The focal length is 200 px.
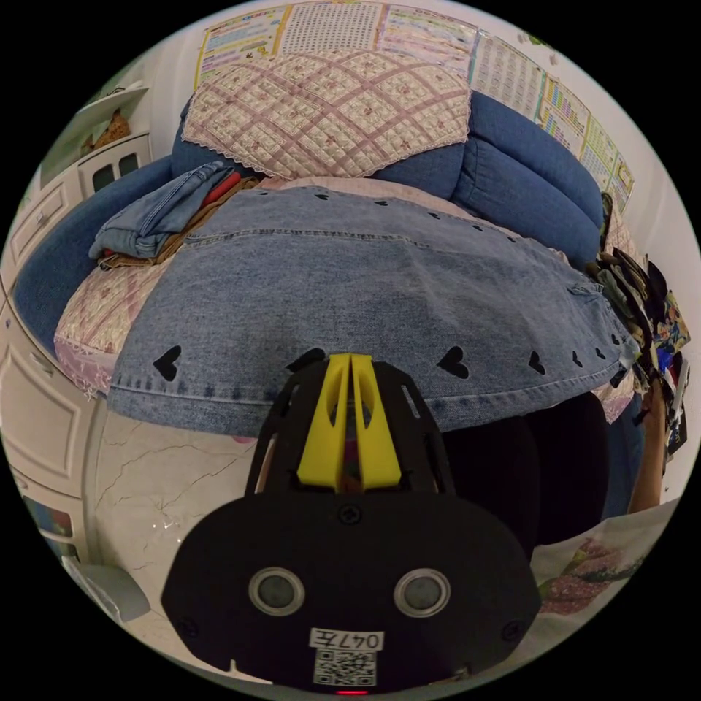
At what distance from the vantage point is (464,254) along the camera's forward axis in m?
1.00

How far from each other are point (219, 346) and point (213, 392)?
14.4cm

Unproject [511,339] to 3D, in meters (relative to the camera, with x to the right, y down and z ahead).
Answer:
(0.657, -0.079, 0.715)

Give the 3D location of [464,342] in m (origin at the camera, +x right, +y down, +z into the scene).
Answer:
(0.381, -0.058, 0.655)

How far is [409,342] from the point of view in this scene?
61.9 cm

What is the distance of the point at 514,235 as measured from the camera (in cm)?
163.8

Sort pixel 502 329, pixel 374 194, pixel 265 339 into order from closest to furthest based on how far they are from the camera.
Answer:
1. pixel 265 339
2. pixel 502 329
3. pixel 374 194

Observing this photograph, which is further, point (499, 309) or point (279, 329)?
point (499, 309)

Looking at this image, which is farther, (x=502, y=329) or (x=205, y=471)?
(x=205, y=471)

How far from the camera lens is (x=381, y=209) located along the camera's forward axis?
46.50 inches

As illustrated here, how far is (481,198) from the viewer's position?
5.062ft

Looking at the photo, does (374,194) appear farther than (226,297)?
Yes

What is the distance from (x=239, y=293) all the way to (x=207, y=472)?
7.360 feet

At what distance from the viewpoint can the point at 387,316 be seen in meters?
0.66

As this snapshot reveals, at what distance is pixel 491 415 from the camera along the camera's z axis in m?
0.52

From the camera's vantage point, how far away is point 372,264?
0.79m

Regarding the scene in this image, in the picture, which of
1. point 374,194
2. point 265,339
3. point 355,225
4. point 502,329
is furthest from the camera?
point 374,194

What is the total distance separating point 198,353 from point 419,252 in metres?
1.03

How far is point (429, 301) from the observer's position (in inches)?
28.64

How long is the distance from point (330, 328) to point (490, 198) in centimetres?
241.0

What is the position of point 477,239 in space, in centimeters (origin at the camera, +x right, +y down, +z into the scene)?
(91.9, -89.4, 122.6)

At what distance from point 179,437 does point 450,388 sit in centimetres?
284.9

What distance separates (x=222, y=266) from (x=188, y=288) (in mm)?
163
